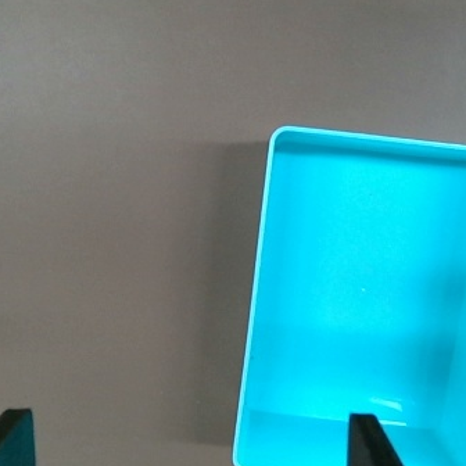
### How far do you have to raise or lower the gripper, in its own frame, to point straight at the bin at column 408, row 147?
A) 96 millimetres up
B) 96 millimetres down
A

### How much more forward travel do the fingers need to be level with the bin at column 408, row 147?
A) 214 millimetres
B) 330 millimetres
B

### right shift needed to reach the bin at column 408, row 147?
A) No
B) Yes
B

